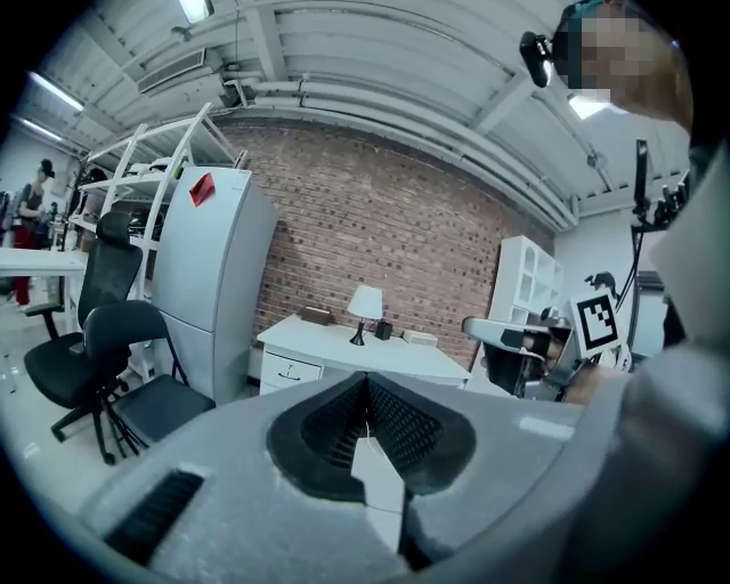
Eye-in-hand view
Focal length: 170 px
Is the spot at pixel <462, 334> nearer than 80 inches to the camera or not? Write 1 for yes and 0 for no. 1
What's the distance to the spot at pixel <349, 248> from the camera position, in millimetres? Roughly 1373 millimetres
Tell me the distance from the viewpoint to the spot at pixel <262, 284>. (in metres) Roughly 1.30 metres
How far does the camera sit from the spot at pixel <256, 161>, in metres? Roughly 1.23 metres
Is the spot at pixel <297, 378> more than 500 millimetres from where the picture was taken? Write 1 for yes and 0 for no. 1
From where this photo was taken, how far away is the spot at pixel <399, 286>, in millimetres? Roughly 1439 millimetres
